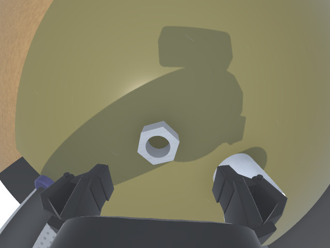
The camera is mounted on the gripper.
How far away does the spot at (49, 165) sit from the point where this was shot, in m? 0.172 metres
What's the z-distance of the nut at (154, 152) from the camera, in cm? 14.5 centimetres
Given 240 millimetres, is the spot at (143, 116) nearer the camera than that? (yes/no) yes
